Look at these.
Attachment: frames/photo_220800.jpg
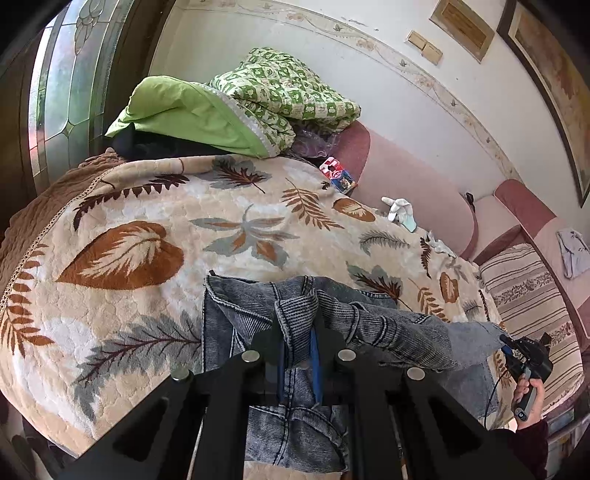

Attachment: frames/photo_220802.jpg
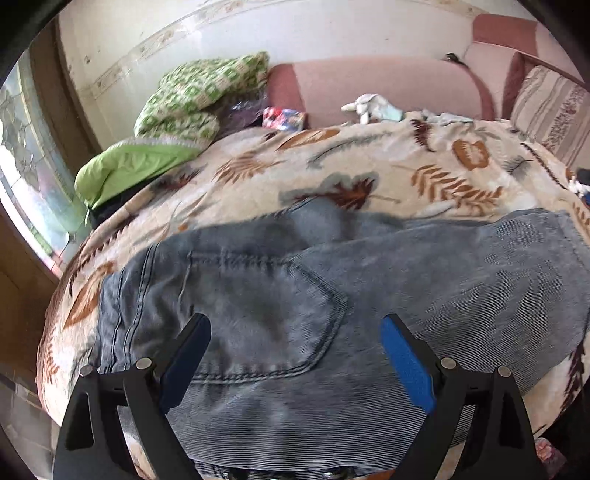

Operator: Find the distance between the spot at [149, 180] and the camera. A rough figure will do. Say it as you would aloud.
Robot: forty-five centimetres
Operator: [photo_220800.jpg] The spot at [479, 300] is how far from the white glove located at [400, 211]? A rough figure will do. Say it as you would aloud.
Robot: forty-five centimetres
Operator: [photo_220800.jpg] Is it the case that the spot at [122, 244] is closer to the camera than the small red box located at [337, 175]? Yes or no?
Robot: yes
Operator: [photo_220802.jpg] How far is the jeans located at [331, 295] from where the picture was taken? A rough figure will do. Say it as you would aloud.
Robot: sixteen centimetres
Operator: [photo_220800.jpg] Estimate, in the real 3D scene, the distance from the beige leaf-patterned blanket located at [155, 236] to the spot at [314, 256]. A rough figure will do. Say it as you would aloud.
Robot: twenty-five centimetres
